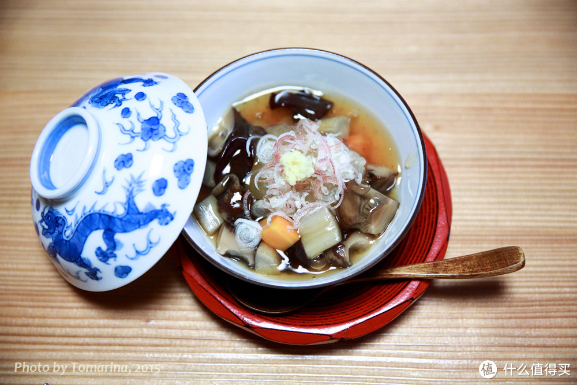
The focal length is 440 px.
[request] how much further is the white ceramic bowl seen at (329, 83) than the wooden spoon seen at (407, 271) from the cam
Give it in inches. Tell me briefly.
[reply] The white ceramic bowl seen at (329, 83) is 1.6 inches farther back.
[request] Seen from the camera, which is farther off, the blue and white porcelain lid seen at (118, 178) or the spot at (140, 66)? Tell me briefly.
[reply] The spot at (140, 66) is further.
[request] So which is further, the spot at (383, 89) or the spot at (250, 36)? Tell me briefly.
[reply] The spot at (250, 36) is further away.
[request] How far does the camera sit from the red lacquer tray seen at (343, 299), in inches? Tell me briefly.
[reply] About 9.5 inches.
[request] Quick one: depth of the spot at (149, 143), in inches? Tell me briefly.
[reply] The spot at (149, 143) sits about 8.2 inches away.
